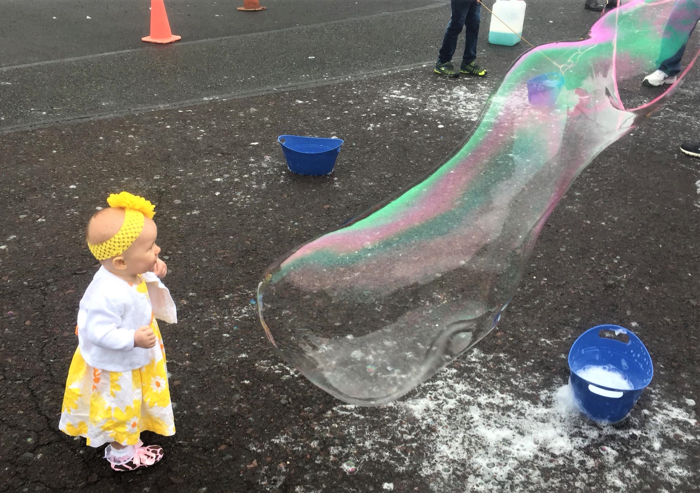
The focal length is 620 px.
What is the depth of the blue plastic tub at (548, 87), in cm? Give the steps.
Endpoints: (526, 84), (564, 84)
Physical size: about 18.2 cm
Apparent size = 564 - 526 = 38 px
Distance = focal length * physical size / apparent size = 620 * 18.2 / 38 = 296.9 cm
